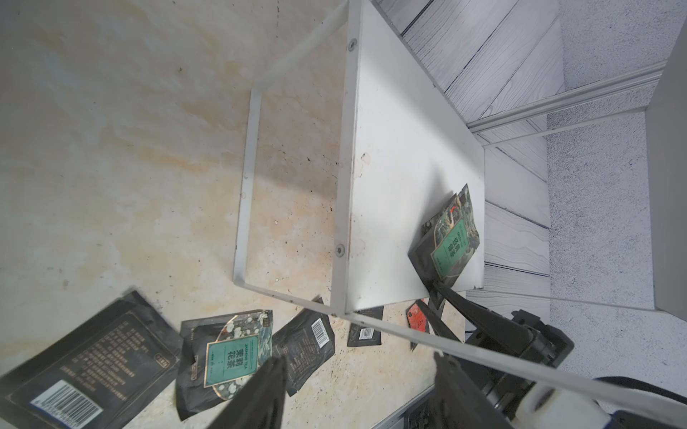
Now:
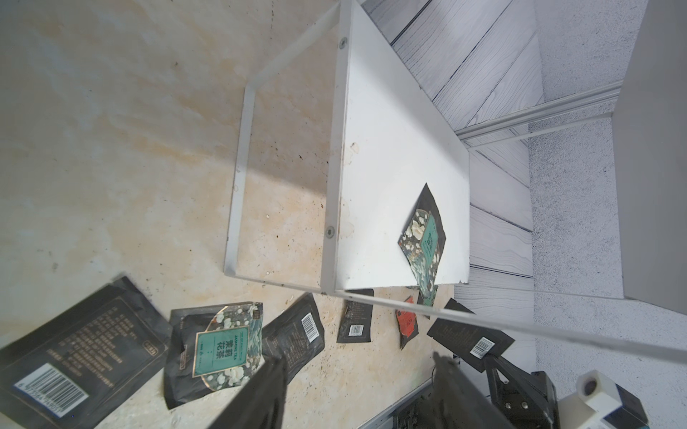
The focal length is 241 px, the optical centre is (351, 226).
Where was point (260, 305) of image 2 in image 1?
[269, 312]
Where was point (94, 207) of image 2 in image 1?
[102, 222]
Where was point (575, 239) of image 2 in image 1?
[596, 237]
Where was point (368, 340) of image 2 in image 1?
[379, 343]
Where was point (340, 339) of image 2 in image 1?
[351, 343]
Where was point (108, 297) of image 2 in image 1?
[119, 312]
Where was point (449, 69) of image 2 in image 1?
[463, 59]
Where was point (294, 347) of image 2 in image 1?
[304, 353]
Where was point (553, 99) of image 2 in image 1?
[575, 88]
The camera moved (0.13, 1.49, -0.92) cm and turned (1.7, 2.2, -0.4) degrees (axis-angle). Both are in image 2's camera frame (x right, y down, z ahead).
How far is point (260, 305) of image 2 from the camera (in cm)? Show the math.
In image 1: (269, 312)
Lens distortion: small
Corrected for the turn = (269, 312) rotated by (-1.7, -2.2, 0.4) degrees = (257, 321)
Shift in y = 321 − 305 = 16 px
Pixels from centre = 321 − 226 = 95 px
Depth = (focal length × move down − pixels from centre × move ahead) / shift = (241 × 1.49 − 95 × (-0.92)) / 16 = (359.09 − (-87.4)) / 16 = 446.49 / 16 = 27.9 cm
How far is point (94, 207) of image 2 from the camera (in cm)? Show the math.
In image 1: (102, 222)
Lens distortion: small
Corrected for the turn = (102, 222) rotated by (-1.7, -2.2, 0.4) degrees = (82, 227)
Shift in y = 227 − 207 = 20 px
Pixels from centre = 227 − 226 = 1 px
Depth = (focal length × move down − pixels from centre × move ahead) / shift = (241 × 1.49 − 1 × (-0.92)) / 20 = (359.09 − (-0.92)) / 20 = 360.01 / 20 = 18.0 cm
